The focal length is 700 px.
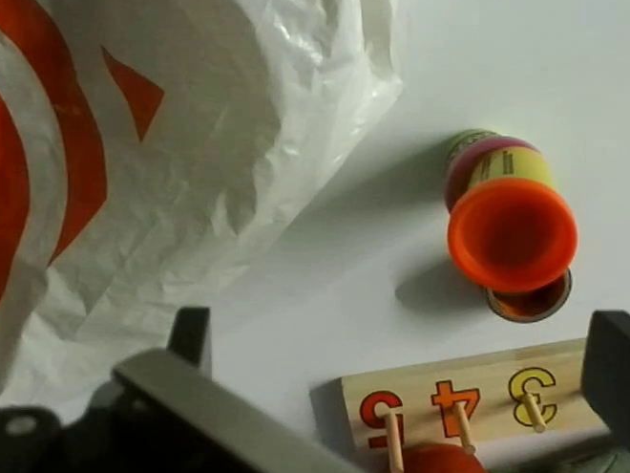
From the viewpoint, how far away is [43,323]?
0.34 metres

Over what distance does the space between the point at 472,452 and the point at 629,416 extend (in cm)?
30.1

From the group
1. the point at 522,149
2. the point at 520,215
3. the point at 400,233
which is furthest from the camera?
the point at 400,233

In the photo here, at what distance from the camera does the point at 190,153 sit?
1.055 ft

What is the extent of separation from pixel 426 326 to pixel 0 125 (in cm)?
26.4

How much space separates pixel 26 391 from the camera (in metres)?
0.34

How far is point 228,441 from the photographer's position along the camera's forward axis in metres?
0.09

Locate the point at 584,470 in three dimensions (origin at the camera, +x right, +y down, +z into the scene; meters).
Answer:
(0.159, 0.139, 0.429)

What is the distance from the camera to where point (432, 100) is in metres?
0.38

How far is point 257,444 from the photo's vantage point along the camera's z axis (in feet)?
0.30

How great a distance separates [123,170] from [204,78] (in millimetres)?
65

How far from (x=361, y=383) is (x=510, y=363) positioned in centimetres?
8.9

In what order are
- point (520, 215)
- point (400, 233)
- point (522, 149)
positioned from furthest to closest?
point (400, 233), point (522, 149), point (520, 215)

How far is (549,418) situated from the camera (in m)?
0.43

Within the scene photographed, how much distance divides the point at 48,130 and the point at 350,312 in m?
0.20

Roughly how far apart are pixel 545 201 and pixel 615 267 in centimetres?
16.8

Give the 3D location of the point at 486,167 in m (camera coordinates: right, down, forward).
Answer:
(0.072, -0.029, 0.302)

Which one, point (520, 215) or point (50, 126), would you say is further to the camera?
point (50, 126)

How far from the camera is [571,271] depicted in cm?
41.0

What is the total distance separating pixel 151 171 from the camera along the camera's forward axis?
33.2 cm

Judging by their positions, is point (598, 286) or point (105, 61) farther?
point (598, 286)

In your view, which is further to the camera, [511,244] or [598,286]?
[598,286]

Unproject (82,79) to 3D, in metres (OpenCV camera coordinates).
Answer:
(-0.115, -0.077, 0.338)
